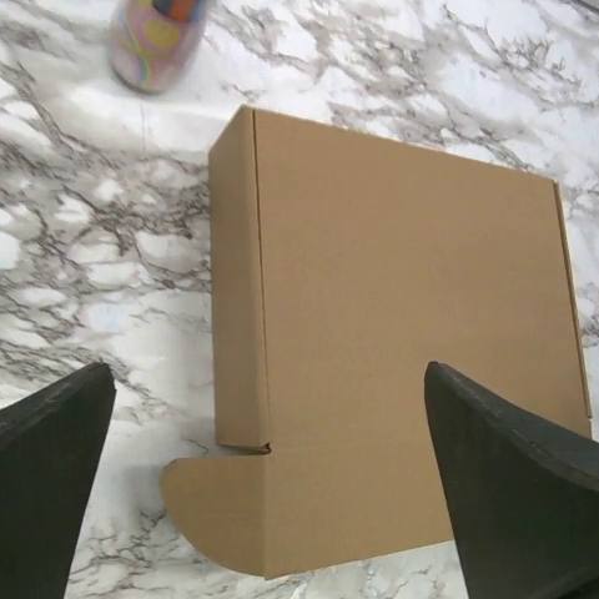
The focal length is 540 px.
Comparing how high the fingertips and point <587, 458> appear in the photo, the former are higher.
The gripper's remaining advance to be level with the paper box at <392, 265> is 14 cm.
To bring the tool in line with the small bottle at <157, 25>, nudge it left.
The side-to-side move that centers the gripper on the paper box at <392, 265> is 7 cm to the right.
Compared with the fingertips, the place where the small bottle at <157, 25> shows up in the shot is higher.
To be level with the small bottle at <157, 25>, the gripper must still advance 20 cm.
